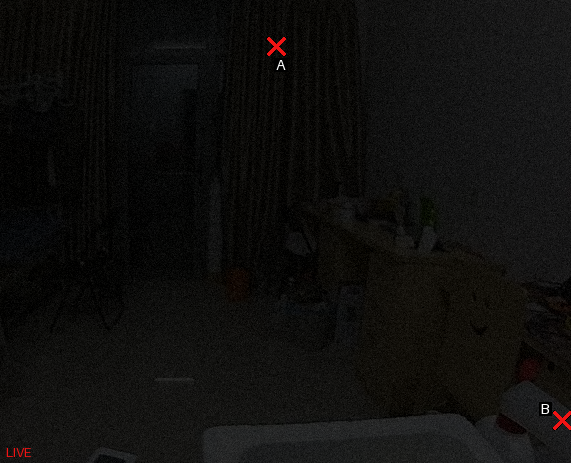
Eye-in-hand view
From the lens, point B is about fourteen centimetres away.
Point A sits three hundred fifty-four centimetres from the camera.
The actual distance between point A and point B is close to three hundred seventy-nine centimetres.
